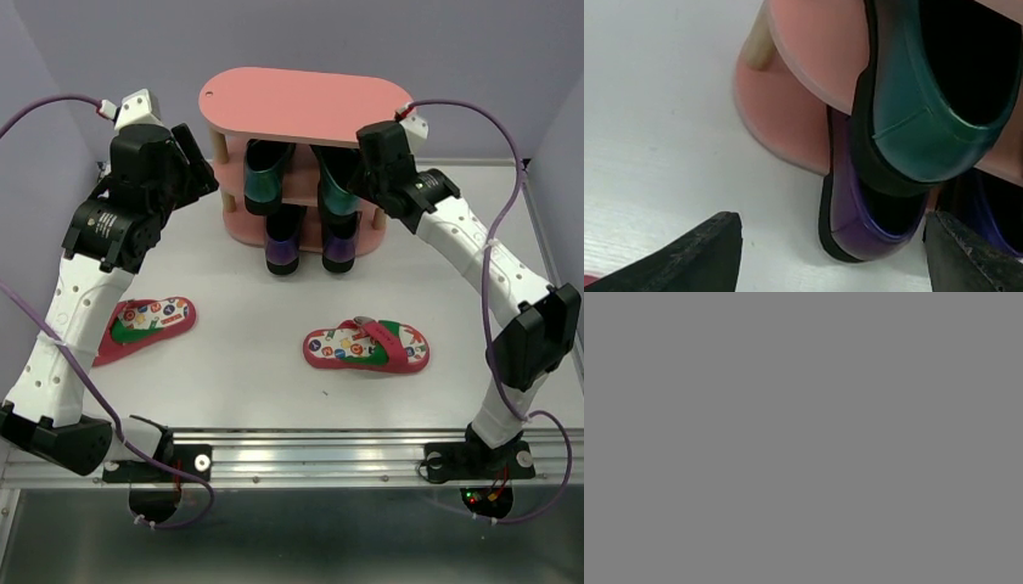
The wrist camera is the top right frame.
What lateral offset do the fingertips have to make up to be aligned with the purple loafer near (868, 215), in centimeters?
right by 2cm
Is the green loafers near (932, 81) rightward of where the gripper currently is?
yes
